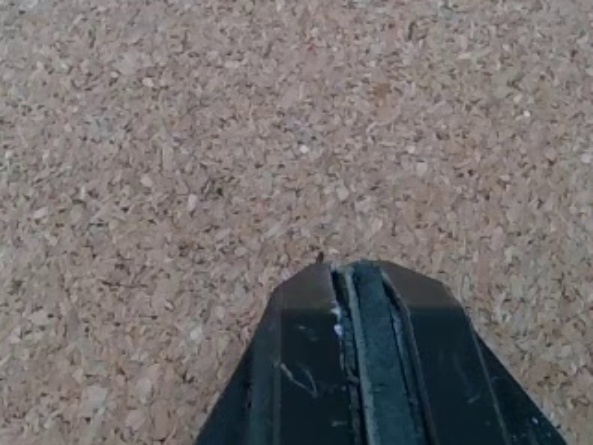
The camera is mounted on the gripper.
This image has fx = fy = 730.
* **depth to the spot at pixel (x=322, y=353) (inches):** 2.8
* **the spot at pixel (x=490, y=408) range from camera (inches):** 2.6
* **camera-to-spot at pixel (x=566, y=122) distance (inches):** 4.7
